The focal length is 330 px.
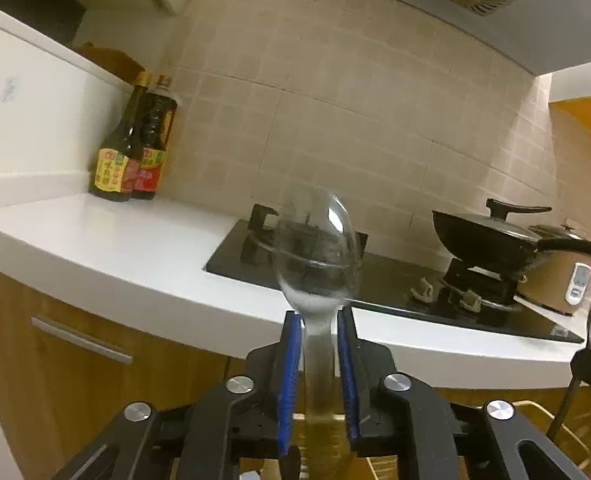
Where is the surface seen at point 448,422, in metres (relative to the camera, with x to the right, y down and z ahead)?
(0.034, 0.042, 0.062)

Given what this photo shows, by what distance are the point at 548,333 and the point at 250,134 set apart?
0.839 meters

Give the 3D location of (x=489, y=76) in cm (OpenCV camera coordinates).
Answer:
(62.2, -53.7, 85.4)

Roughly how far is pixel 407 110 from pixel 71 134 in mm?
846

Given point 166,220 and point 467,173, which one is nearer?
point 166,220

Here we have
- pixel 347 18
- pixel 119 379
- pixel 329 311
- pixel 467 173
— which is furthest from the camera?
pixel 467 173

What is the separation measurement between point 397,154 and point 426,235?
0.258 meters

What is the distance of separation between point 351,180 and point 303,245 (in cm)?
80.1

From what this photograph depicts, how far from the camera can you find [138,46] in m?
0.753

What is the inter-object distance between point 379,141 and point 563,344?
68.9cm

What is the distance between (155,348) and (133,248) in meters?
0.138

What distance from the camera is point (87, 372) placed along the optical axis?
325 millimetres

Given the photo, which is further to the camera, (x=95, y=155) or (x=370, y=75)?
(x=370, y=75)

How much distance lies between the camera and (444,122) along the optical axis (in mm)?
878

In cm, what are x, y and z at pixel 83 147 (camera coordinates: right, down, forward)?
(-44.0, -18.7, 56.8)

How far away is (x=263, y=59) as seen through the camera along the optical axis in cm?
81.2

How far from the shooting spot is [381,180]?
90.0cm

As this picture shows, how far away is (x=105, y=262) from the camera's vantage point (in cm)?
32.0

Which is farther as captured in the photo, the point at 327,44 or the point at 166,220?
the point at 327,44

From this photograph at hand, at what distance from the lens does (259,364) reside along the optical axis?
93 millimetres

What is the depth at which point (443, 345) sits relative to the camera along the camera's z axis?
13.81 inches

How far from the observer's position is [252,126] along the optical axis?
848 millimetres

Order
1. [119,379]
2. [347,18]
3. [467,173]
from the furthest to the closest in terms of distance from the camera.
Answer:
[467,173] → [347,18] → [119,379]
